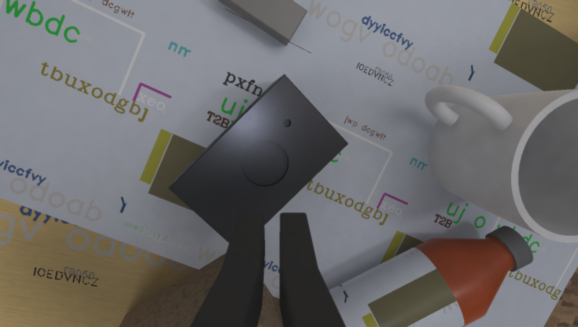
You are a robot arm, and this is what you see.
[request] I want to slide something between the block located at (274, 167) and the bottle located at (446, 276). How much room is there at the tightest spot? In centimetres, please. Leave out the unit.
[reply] 7.2
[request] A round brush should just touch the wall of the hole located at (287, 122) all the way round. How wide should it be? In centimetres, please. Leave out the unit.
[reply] 0.4
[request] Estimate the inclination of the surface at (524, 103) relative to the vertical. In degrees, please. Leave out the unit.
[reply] 1
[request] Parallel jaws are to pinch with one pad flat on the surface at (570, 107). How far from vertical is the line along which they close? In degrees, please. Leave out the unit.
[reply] 89
